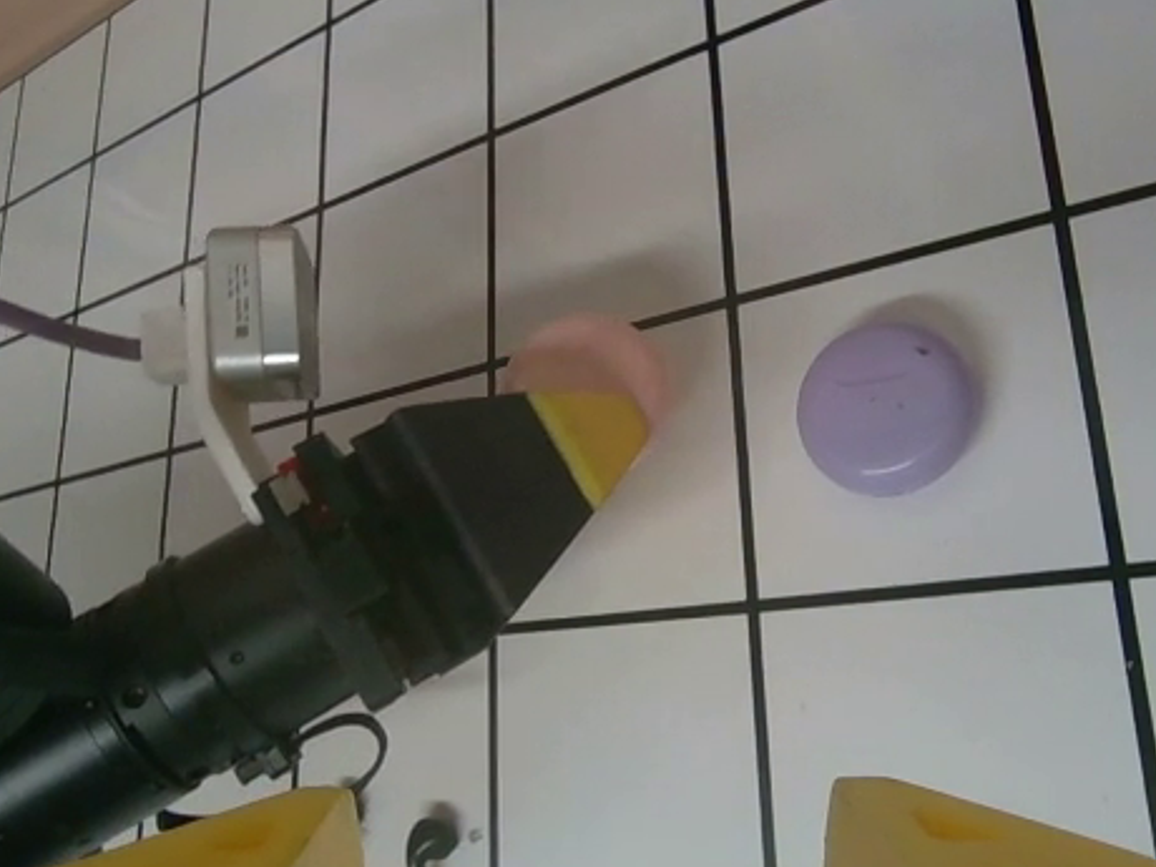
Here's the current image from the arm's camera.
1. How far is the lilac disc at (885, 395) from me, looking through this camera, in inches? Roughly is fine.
11 in
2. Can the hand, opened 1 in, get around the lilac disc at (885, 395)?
No
